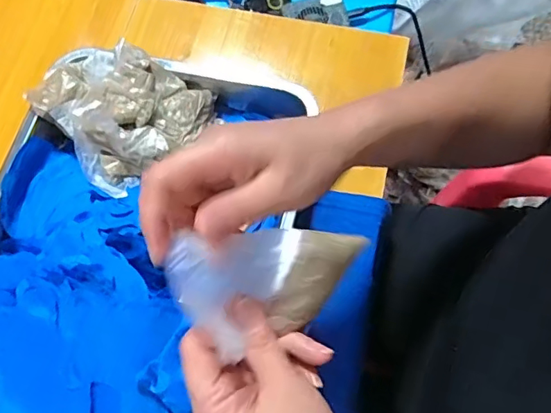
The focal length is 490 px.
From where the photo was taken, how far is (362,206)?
0.450 m

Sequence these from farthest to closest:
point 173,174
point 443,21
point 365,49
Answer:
point 443,21, point 365,49, point 173,174

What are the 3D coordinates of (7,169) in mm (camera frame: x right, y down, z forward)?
(-245, -34, 447)

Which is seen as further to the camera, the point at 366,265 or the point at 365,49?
the point at 365,49

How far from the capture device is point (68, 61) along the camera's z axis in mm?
476

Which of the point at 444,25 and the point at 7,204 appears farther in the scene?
the point at 444,25

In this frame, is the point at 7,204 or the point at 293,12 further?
the point at 293,12

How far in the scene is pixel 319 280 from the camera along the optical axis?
270 mm

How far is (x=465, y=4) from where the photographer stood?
86.6 centimetres

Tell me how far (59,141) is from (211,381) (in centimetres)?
34.0

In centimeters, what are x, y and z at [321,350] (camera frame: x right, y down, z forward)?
(2.5, 8.0, 27.1)

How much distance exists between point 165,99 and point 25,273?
195 millimetres

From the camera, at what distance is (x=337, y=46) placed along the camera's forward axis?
0.545 meters

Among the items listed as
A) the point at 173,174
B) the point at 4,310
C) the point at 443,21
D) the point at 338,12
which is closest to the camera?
the point at 173,174

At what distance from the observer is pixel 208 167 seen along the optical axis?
0.247 metres

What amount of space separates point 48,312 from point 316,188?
0.747 feet

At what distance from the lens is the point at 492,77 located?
33.1 centimetres

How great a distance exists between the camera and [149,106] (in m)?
0.437

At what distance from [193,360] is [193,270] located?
5.1 centimetres

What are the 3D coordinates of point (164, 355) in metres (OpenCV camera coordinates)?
(-0.079, 0.106, 0.350)

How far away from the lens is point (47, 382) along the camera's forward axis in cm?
35.3

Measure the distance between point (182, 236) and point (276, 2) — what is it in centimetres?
50.4

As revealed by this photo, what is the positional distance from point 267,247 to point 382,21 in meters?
0.508
